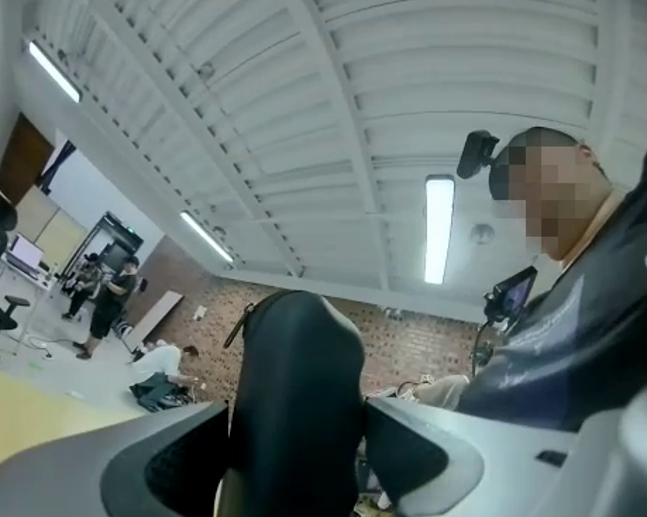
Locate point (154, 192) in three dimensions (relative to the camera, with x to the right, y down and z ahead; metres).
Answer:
(-2.773, -1.233, 2.947)

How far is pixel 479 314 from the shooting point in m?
2.216

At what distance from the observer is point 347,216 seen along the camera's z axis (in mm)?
2329

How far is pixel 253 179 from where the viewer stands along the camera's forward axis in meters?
2.394

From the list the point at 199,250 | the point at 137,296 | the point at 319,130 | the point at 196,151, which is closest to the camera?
the point at 319,130

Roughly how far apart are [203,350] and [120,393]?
5.478 ft

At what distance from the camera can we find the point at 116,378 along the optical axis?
1.823 metres

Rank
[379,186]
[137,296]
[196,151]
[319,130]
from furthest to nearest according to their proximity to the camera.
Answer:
[137,296] > [196,151] > [379,186] > [319,130]

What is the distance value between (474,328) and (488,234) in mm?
1323

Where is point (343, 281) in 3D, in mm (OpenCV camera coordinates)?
(299, 333, 3203)

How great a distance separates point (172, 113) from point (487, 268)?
358.3 cm

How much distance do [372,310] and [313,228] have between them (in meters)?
1.303

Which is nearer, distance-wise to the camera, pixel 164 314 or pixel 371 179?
pixel 371 179

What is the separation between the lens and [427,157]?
5.231ft

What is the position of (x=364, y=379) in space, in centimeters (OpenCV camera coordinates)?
(49.4, 134.6, 217.0)

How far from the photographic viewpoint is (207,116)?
1.822 metres

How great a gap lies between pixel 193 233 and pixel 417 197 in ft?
12.340

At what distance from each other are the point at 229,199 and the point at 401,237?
2.281m

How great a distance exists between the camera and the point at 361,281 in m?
3.077

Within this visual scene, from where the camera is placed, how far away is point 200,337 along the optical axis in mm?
3388

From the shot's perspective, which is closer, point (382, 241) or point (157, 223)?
point (382, 241)

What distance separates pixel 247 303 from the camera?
357.8cm

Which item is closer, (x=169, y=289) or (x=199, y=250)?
(x=199, y=250)
